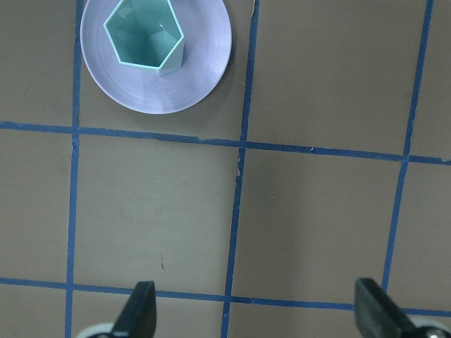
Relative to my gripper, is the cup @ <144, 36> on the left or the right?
left
